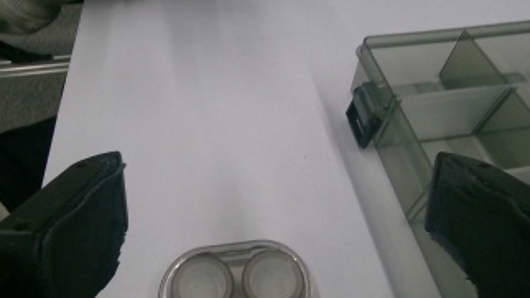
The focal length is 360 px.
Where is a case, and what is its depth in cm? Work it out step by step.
Location: (234, 292)
Edges: (158, 291), (311, 291)
Span in the image = 311 - 158 = 153 px
Physical span ≈ 6.5 cm
Depth = focal length × physical span / span in the image = 360 × 6.5 / 153 = 15.3 cm
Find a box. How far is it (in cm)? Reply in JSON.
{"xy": [492, 96], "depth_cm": 18.7}
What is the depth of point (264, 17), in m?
0.288
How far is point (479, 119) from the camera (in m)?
0.201
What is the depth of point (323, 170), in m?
0.203
